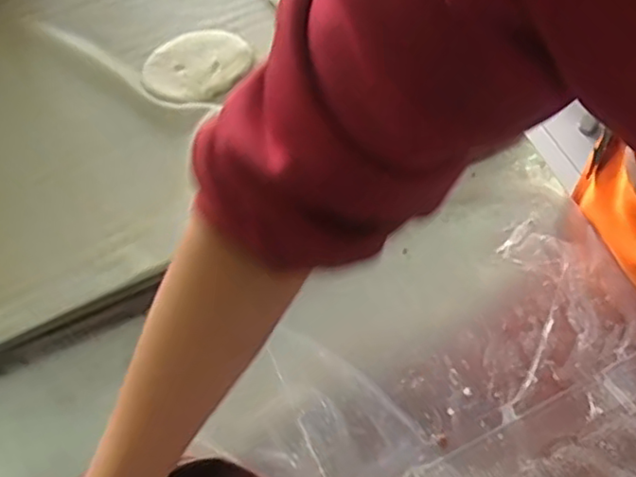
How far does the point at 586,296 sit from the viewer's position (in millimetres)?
524

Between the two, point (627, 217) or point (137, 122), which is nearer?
point (627, 217)

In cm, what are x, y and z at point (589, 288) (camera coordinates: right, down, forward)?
(23.7, 4.3, 52.8)

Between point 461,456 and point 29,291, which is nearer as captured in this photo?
point 461,456

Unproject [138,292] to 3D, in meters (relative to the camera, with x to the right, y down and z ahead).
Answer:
(-0.151, 0.048, 0.560)

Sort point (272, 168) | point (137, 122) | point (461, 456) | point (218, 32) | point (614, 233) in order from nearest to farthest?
1. point (272, 168)
2. point (461, 456)
3. point (614, 233)
4. point (137, 122)
5. point (218, 32)

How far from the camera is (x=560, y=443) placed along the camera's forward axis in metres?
0.47

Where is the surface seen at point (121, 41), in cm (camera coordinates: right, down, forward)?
(-18.8, -19.0, 65.8)

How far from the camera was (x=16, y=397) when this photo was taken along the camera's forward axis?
1.734 ft

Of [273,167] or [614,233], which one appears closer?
[273,167]

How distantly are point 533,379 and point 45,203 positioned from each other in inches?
17.07

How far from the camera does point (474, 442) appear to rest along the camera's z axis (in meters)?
0.47

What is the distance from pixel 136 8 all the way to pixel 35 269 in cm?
30.2

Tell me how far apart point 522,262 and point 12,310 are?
1.374 feet

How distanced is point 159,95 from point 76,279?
191mm

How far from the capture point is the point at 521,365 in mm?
501

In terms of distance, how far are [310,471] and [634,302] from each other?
0.30 m

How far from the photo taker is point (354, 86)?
0.24 meters

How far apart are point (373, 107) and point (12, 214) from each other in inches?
16.62

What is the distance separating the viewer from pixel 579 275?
53.5 cm

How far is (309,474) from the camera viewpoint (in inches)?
18.62

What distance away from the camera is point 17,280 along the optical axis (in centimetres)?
53.3

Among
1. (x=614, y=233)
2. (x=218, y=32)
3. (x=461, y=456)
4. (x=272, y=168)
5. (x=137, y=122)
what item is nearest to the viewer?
(x=272, y=168)
